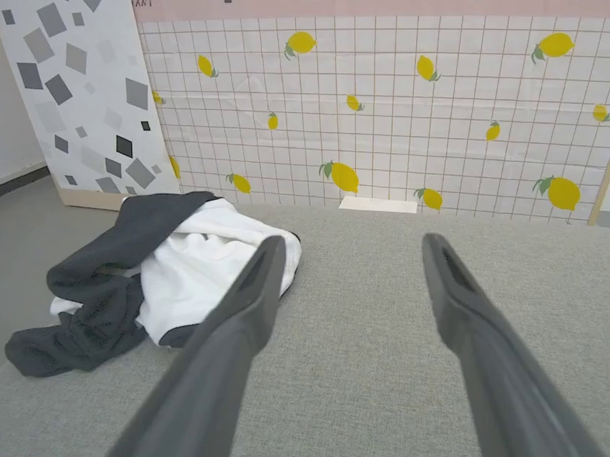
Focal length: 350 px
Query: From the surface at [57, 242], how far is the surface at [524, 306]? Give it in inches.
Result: 53 in.
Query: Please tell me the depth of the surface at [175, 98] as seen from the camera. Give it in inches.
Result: 41 in.
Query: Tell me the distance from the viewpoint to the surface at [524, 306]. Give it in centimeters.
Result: 30 cm.
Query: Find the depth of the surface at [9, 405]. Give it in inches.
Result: 11 in.
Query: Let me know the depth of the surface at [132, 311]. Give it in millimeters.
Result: 296 mm.
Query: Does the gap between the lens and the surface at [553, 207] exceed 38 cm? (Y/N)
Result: Y.
